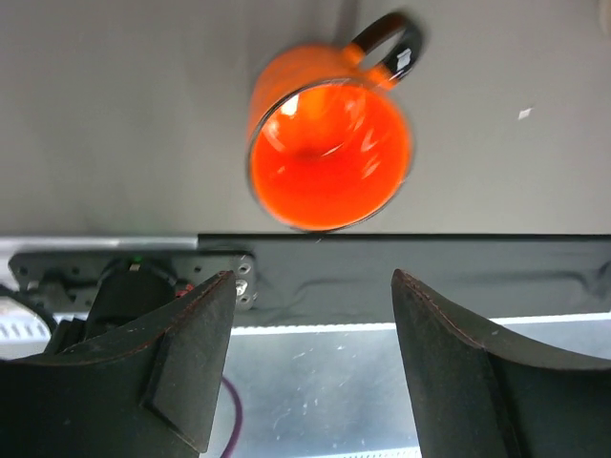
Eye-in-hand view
Question: How far left or right of the fingertips is the orange cup? In millimeters, please. Use signs: + is right.
Answer: 12

Question: Report the distance the orange cup lies ahead of the fingertips along the gripper's heading. In millimeters, please.
Answer: 137

